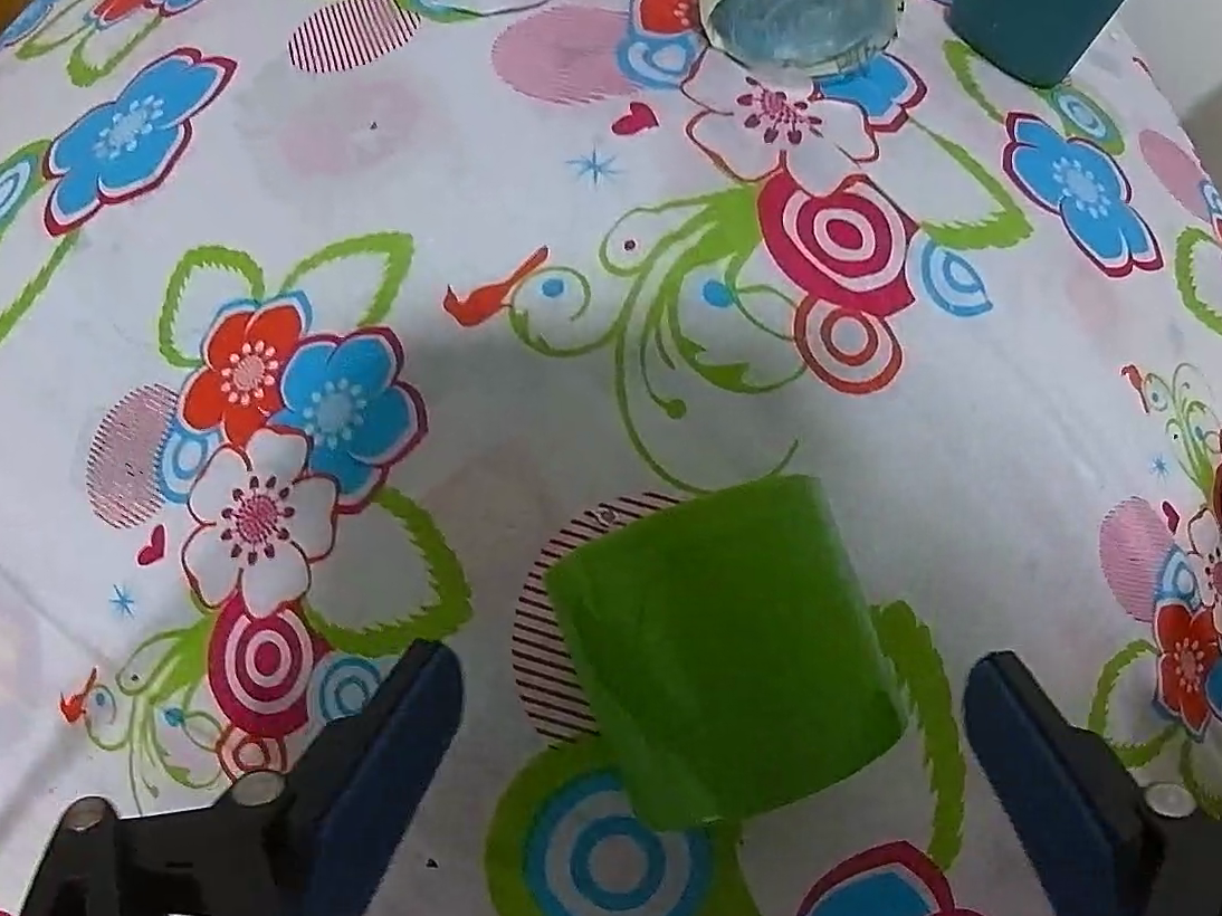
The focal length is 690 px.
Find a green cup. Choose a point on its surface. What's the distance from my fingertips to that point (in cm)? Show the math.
Where the fingertips would meet: pixel (707, 639), depth ≈ 13.1 cm
Green cup: pixel (716, 626), depth ≈ 9.4 cm
Forward = object depth - fingertip depth = 9.4 - 13.1 = -3.7 cm
Right of the fingertips ≈ 0.1 cm
Down from the fingertips ≈ -1.2 cm
Total distance = sqrt(forward^2 + right^2 + down^2) = sqrt((-3.7)^2 + 0.1^2 + (-1.2)^2) = 3.9 cm
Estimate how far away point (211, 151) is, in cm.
16.2
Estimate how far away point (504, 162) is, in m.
0.177
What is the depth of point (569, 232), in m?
0.172
